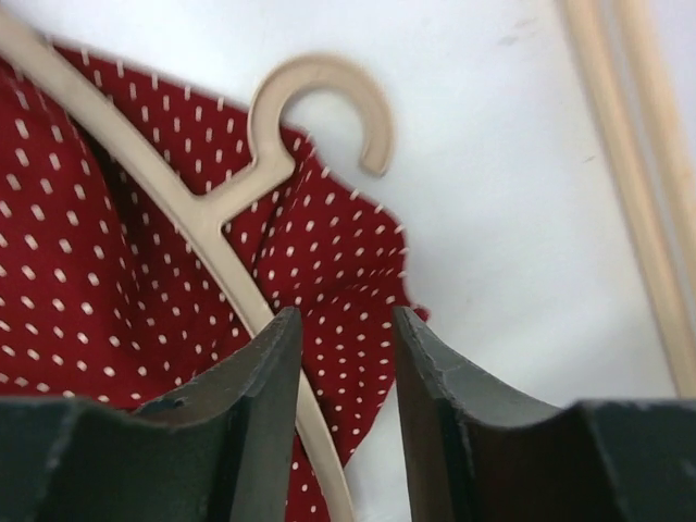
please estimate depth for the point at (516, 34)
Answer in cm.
I'd say 27.8 cm.

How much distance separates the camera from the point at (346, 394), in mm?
Around 253 mm.

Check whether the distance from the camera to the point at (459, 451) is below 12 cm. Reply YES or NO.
YES

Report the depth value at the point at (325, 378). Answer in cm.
Around 25.2 cm.

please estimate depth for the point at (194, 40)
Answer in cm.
Depth: 24.3 cm.

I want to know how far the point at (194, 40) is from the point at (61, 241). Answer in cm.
Somewhere around 12.3 cm.

